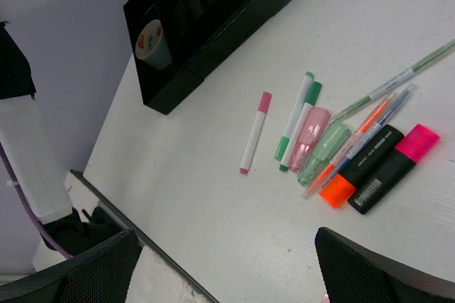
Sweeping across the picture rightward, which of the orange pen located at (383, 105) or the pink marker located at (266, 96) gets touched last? the orange pen
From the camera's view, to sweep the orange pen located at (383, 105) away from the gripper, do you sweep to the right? yes
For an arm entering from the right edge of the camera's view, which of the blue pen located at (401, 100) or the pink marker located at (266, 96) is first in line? the blue pen
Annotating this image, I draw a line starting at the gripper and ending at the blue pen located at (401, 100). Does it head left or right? right
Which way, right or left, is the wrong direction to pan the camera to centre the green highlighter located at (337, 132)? left
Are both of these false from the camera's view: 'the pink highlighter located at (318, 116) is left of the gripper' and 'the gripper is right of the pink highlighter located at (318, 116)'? yes
